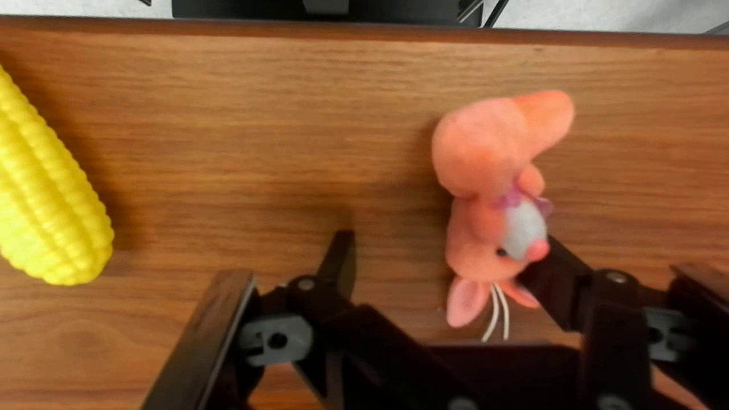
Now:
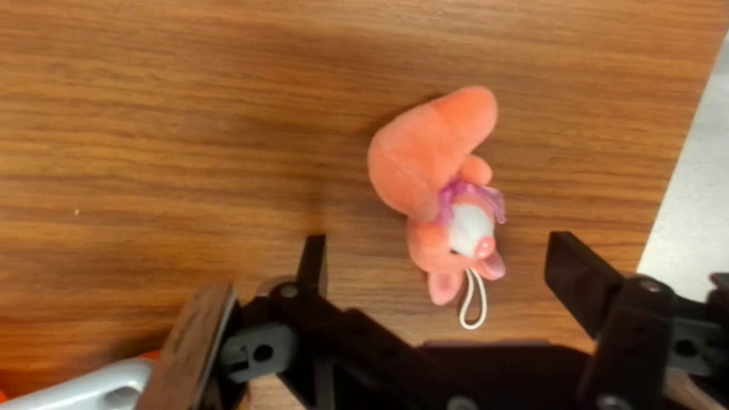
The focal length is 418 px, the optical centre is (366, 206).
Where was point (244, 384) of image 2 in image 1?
on the gripper
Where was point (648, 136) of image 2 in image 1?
out of view
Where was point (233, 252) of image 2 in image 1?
hidden
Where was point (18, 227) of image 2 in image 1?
hidden
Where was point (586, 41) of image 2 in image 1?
out of view
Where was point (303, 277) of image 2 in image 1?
on the gripper
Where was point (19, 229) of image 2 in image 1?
hidden
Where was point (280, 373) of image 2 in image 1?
on the gripper
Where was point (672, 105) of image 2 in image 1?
out of view
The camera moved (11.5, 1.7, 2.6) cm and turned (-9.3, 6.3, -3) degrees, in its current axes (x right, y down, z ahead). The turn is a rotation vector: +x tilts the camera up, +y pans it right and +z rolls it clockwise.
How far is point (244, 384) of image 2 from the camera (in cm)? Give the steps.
Match in image 1: it moves with the camera, so can't triangulate
Depth by eye ≈ 11.5 cm
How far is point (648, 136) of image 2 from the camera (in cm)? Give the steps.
Match in image 1: out of view, so can't triangulate
Depth by eye ≈ 17.1 cm
